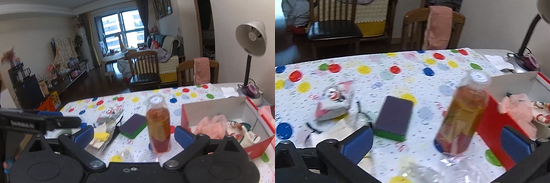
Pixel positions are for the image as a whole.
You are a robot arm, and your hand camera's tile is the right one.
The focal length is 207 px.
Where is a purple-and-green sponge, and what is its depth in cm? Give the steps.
Pixel: (393, 118)
Edge pixels: (378, 114), (410, 122)
Size in pixels = sqrt((410 - 378)^2 + (122 - 114)^2) = 33 px
Real size ≈ 6.8 cm
Distance from the camera = focal length * real size / size in pixels = 207 * 6.8 / 33 = 42.7 cm
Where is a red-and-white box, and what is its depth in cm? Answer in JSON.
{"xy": [490, 123], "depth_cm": 42.9}
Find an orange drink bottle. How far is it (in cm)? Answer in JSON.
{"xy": [462, 115], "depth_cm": 34.4}
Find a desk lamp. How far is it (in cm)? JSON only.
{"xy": [549, 19], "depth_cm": 57.4}
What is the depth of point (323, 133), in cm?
34.5
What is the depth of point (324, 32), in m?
1.38
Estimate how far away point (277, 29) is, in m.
2.08
